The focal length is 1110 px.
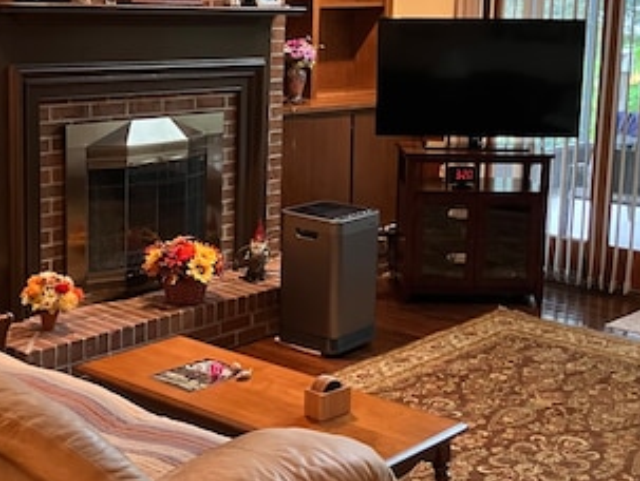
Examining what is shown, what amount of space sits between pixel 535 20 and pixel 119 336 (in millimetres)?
2784

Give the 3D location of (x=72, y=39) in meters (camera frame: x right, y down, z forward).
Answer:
(-1.01, -0.83, 4.50)

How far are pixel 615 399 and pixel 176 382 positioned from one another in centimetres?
202

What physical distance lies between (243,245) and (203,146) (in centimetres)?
57

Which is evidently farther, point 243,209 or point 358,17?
point 358,17

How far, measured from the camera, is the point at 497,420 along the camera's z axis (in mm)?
4213

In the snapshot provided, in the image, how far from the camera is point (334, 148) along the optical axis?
6365 mm

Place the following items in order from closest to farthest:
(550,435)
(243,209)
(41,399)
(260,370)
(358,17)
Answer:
(41,399) < (260,370) < (550,435) < (243,209) < (358,17)

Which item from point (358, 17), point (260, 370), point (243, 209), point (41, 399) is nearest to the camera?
point (41, 399)

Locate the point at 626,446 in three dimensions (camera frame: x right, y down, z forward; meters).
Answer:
(1.10, 0.74, 4.04)

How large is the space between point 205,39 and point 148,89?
0.40 metres

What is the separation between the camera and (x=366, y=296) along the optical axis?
5.01 meters

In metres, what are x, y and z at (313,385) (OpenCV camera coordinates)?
(-0.02, 0.41, 3.14)

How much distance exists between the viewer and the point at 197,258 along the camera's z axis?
477 centimetres

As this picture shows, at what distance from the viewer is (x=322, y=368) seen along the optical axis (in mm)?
4780

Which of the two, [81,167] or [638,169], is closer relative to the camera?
[81,167]

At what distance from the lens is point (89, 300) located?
190 inches

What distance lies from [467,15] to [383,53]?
111 centimetres

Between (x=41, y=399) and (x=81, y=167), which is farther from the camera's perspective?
(x=81, y=167)

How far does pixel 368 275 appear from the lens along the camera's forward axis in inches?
197

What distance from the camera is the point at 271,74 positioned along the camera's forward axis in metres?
5.48

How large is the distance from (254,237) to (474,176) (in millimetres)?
1323

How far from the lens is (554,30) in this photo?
572 centimetres
